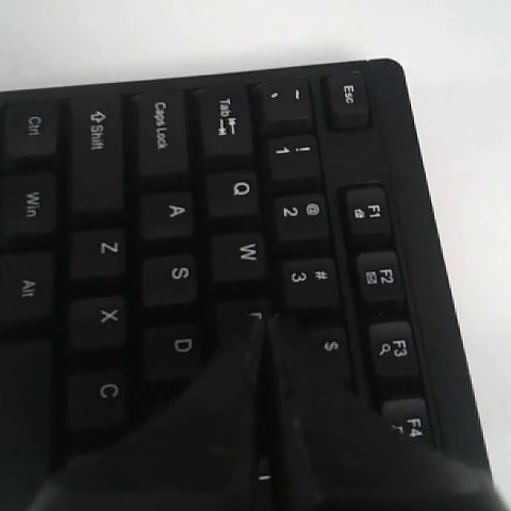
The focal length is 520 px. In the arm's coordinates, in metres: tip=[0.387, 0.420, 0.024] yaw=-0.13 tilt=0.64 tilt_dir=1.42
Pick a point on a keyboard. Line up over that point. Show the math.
Keyboard: at (175, 213)
Where the gripper would land: (262, 382)
Error right in the image: about -0.024 m
Error up in the image: about 0.045 m
Image right, in the arm's axes = (cos(yaw), sin(yaw)) = (cos(-0.13), sin(-0.13)) = (0.992, -0.130)
Image up, in the arm's axes = (-sin(yaw), cos(yaw)) = (0.130, 0.992)
Move = error right * image right + error up * image up = -0.024 * (0.992, -0.130) + 0.045 * (0.130, 0.992) = (-0.018, 0.048) m
Target = tip + move = (0.387, 0.420) + (-0.018, 0.048) = (0.369, 0.468) m
Distance to move = sqrt((-0.018)^2 + 0.048^2) = 0.051 m
Lined up to begin with (within 0.02 m)? 0.051 >= 0.02, so no
